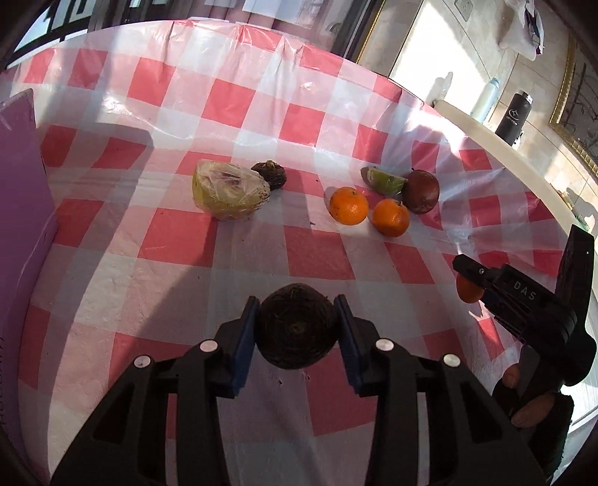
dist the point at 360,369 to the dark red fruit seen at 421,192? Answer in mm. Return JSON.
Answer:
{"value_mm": 302}
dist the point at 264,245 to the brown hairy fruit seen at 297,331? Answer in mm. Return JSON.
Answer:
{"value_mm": 96}
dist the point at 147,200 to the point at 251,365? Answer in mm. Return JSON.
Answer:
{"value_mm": 162}
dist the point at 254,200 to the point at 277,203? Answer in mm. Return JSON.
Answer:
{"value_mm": 57}
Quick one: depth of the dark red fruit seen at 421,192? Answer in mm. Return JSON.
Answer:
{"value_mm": 297}
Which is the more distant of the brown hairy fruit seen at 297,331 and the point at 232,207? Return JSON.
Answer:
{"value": "point at 232,207"}
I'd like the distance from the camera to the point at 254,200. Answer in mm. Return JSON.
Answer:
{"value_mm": 170}
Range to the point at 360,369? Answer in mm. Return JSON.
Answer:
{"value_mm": 71}
